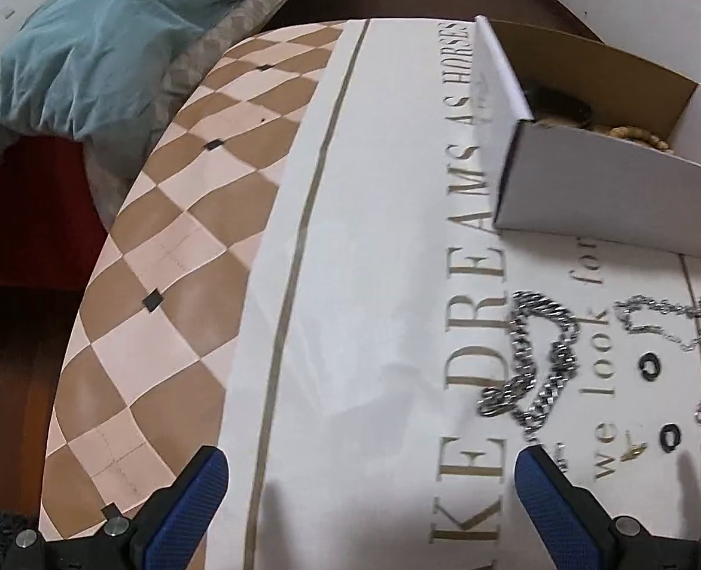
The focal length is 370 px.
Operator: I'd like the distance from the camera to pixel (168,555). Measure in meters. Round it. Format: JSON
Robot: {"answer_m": 0.06}
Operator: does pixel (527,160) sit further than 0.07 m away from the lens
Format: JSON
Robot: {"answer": true}
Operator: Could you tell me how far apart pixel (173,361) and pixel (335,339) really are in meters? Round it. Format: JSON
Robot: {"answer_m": 0.08}
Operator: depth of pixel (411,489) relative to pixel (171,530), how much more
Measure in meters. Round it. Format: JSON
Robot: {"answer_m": 0.06}
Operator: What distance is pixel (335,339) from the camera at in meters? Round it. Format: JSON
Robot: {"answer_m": 0.16}
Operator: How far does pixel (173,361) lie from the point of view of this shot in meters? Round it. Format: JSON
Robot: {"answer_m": 0.17}
